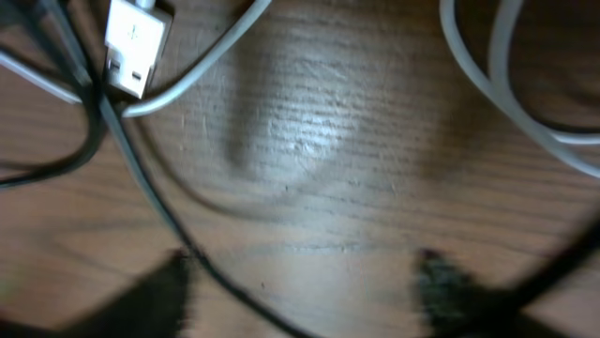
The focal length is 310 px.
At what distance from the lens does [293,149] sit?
10.5cm

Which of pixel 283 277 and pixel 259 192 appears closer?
pixel 259 192

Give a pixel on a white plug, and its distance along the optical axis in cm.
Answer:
[136, 42], 8.5 cm

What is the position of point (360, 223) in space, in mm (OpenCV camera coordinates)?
(26, 23, 126)

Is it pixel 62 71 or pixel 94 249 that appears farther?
pixel 94 249

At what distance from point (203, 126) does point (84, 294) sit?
0.187 meters

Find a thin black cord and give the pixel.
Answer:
[141, 171]

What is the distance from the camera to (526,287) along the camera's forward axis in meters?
0.141

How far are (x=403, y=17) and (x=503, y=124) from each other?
4.5 centimetres

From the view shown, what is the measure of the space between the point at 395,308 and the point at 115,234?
155 mm

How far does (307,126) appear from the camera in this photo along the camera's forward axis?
0.098 metres

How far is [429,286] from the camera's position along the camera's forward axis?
0.082 metres

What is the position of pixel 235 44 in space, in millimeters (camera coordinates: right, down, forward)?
(-17, -34, 83)

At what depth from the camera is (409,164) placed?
0.338 feet

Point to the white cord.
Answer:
(517,113)

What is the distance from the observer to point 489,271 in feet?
0.449

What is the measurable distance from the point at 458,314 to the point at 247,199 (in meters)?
0.083

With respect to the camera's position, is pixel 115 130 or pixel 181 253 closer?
pixel 115 130

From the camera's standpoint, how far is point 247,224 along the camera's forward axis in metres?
0.135

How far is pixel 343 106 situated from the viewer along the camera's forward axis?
92 mm
